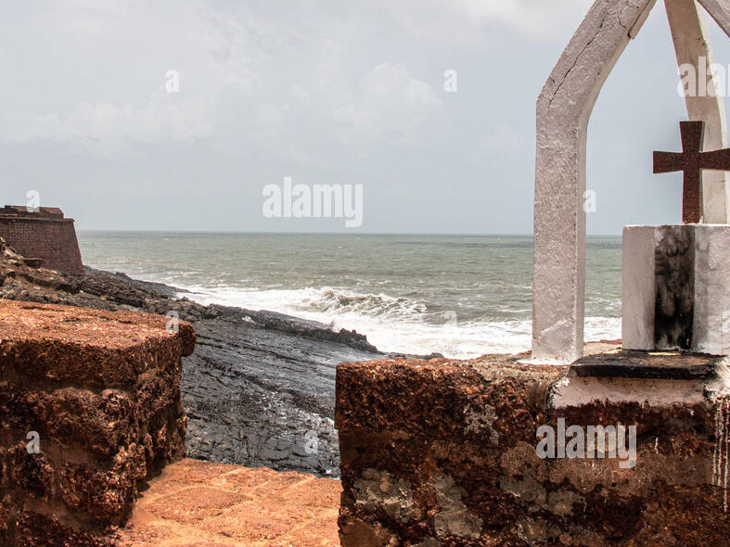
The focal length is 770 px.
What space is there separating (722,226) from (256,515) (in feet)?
6.73

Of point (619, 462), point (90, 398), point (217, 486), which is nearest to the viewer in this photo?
point (619, 462)

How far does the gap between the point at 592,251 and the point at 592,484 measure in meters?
70.3

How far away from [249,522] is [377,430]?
36.8 inches

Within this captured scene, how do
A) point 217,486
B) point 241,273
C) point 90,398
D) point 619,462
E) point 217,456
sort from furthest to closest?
point 241,273 → point 217,456 → point 217,486 → point 90,398 → point 619,462

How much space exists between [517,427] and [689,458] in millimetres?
441

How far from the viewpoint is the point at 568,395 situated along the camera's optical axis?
7.18 feet

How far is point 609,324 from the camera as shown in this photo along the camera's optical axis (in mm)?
21061

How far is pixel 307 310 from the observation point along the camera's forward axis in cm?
2705

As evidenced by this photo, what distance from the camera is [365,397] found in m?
2.40

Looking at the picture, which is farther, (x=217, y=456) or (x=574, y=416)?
(x=217, y=456)

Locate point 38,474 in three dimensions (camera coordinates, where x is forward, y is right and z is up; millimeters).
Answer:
(2854, -1233, -757)

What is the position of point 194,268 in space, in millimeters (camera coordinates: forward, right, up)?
(52271, -11777, 365)

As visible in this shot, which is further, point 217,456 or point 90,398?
point 217,456

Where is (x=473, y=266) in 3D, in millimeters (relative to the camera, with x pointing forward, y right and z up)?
(52233, 7206, 504)

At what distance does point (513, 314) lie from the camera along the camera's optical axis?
2558 cm

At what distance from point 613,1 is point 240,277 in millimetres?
41690

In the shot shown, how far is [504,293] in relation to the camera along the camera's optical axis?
109 ft

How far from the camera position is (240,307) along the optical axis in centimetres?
2560

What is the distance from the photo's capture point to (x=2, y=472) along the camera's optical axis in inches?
115

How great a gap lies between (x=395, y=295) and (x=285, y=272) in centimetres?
1672

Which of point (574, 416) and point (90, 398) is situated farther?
point (90, 398)

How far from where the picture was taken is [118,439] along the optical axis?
2791 mm
